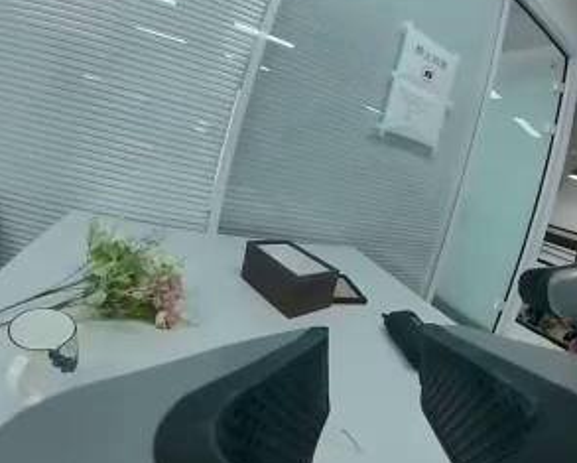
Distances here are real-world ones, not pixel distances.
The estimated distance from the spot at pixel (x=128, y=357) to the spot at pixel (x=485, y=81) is 1.694 m.
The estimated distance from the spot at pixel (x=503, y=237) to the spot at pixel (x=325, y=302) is 1.657 m.
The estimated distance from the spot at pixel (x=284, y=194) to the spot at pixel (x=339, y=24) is 0.653 m.
